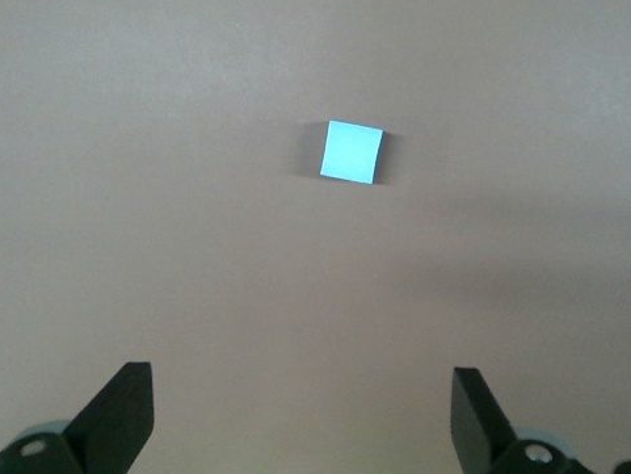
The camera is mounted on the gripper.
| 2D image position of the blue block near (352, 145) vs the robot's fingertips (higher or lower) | higher |
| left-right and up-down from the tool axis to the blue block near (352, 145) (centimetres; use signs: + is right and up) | [+2.9, +9.2] |
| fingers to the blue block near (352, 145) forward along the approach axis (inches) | 15.8 |
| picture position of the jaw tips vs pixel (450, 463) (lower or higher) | higher |
